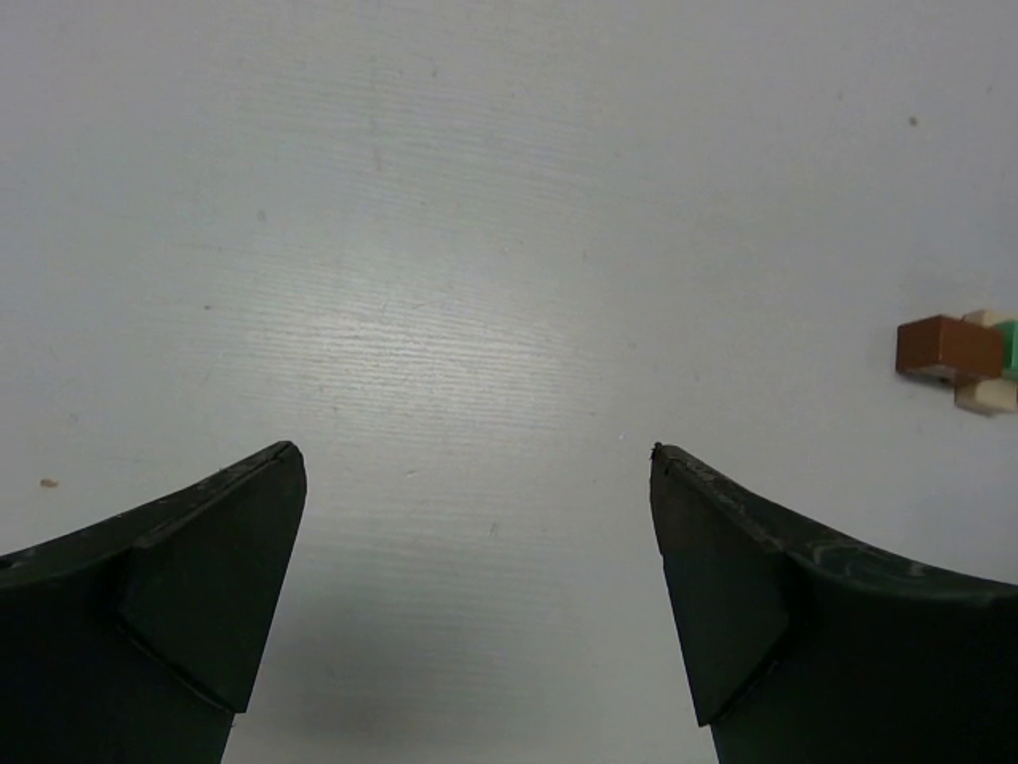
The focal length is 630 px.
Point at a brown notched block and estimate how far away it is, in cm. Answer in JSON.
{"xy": [945, 349], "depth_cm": 34.9}
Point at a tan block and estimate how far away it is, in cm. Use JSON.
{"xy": [991, 397], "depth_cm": 36.8}
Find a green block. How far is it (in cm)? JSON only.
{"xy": [1009, 327], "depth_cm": 36.3}
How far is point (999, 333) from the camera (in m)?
0.36
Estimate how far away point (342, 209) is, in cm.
31.3
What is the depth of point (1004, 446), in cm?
38.4
